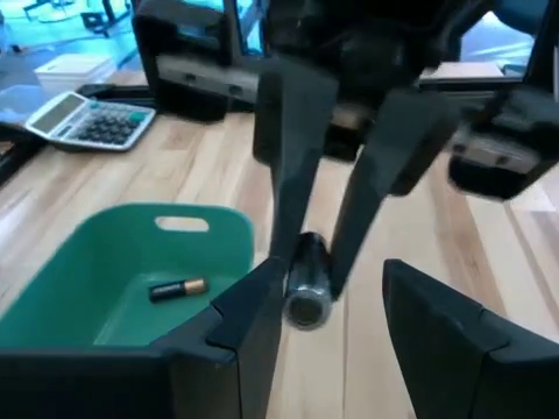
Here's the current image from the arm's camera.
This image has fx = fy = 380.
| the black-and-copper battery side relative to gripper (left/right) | left |
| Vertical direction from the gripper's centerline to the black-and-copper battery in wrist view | down |
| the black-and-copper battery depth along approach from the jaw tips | 19.0 centimetres |
